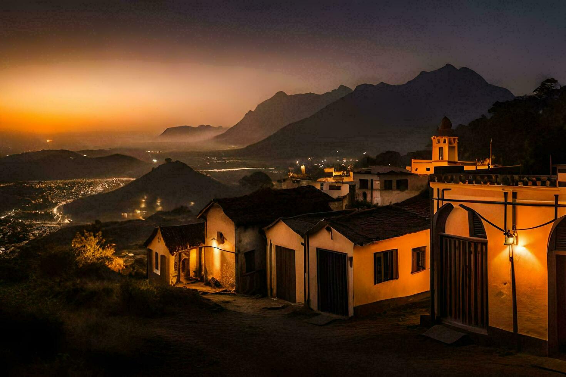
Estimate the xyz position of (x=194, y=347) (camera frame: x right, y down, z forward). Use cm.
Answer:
(-200, 358, 1010)

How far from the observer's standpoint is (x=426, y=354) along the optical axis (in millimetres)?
9781

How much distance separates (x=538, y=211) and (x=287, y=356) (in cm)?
613

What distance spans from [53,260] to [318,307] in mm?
18288

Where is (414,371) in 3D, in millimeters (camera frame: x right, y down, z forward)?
(2530, 3526, 8648)

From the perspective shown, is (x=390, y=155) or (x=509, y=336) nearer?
(x=509, y=336)

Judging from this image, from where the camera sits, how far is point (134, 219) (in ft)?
199

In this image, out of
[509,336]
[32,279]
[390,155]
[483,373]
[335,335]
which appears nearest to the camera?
[483,373]

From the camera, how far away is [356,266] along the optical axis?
14664 mm

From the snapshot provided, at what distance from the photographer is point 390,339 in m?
11.1

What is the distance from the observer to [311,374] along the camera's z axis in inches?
339

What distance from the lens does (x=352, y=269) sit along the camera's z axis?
48.0ft

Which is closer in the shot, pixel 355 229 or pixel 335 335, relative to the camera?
pixel 335 335

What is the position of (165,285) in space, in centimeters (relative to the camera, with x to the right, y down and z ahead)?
(-475, 392, 1814)

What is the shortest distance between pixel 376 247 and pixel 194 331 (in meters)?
6.62

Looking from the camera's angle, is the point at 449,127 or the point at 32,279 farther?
the point at 449,127

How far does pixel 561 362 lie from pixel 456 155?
1949 inches

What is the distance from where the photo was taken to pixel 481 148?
6247 cm

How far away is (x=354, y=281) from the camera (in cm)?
1460

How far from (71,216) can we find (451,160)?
55.2 meters

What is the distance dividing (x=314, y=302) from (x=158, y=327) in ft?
20.4

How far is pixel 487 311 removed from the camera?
10336 millimetres

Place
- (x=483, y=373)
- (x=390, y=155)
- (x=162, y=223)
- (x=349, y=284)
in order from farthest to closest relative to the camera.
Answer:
(x=390, y=155) > (x=162, y=223) > (x=349, y=284) > (x=483, y=373)
